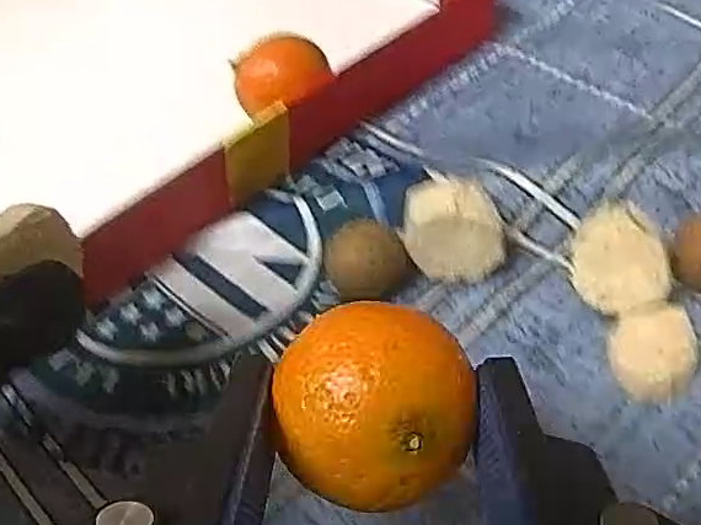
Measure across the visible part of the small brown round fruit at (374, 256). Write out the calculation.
Physical size ≈ 2.2 cm
Opposite edges: (326, 273), (404, 247)
Apparent size = sqrt((404 - 326)^2 + (273 - 247)^2) = 82 px
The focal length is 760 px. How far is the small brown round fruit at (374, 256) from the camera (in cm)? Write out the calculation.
Depth = focal length * physical size / apparent size = 760 * 2.2 / 82 = 20.4 cm
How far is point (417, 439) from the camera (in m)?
0.10
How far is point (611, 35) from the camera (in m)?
0.30
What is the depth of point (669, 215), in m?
0.22
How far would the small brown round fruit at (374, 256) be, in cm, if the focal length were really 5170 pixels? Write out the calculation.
Depth = focal length * physical size / apparent size = 5170 * 2.2 / 82 = 138.7 cm
